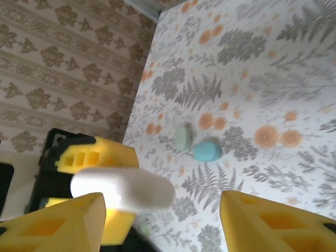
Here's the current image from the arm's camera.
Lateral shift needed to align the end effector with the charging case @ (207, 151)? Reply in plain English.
The side offset from the fingertips to the charging case @ (207, 151) works out to 98 mm to the right.
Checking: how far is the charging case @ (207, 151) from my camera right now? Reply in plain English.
Measured from the camera, the charging case @ (207, 151) is 446 mm away.
